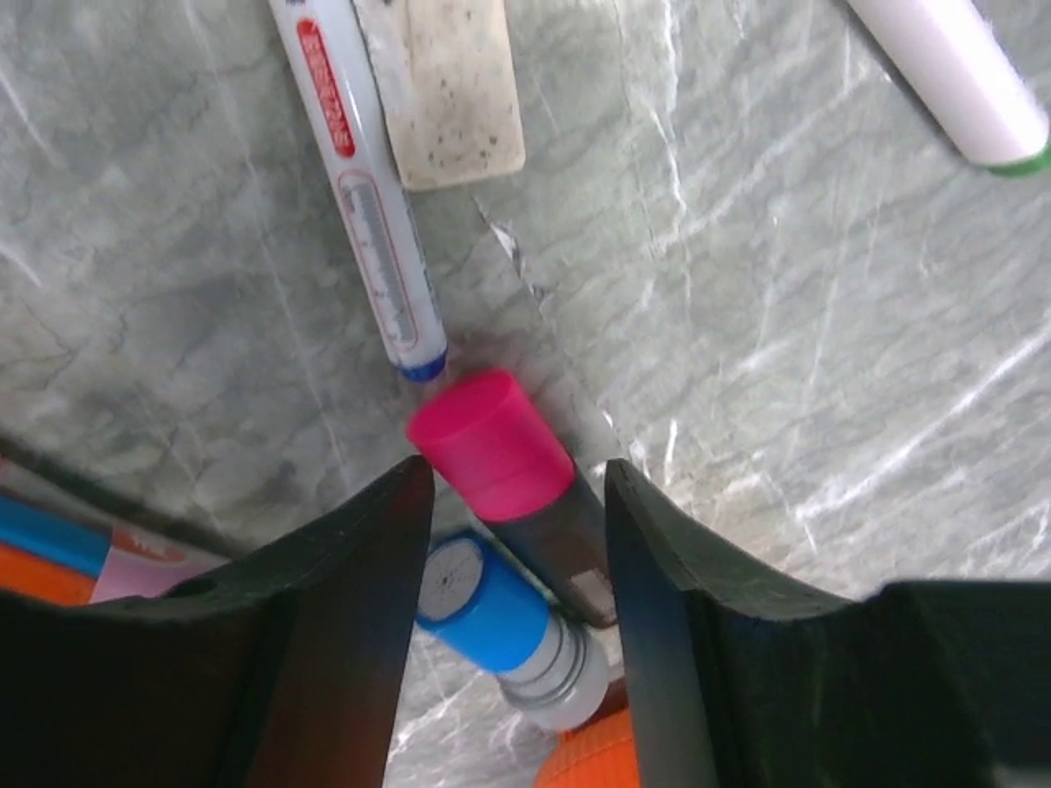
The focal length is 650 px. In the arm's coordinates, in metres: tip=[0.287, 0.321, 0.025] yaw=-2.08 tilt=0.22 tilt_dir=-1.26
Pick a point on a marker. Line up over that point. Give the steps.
Marker: at (322, 40)
Spot straight below the gripper: (514, 470)
Gap right in the image ≈ -0.024 m
Gap up in the image ≈ 0.091 m
Image right, in the arm's axes = (cos(yaw), sin(yaw)) = (cos(-2.08), sin(-2.08)) = (-0.487, -0.873)
Image up, in the arm's axes = (-sin(yaw), cos(yaw)) = (0.873, -0.487)
Move = gap right × image right + gap up × image up = -0.024 × (-0.487, -0.873) + 0.091 × (0.873, -0.487) = (0.091, -0.023) m
New position = tip + move = (0.287, 0.321) + (0.091, -0.023) = (0.378, 0.298) m
Distance to move = √(0.091² + (-0.023)²) = 0.094 m
Lined up before the move (within 0.02 m)? 0.094 ≥ 0.02, so no
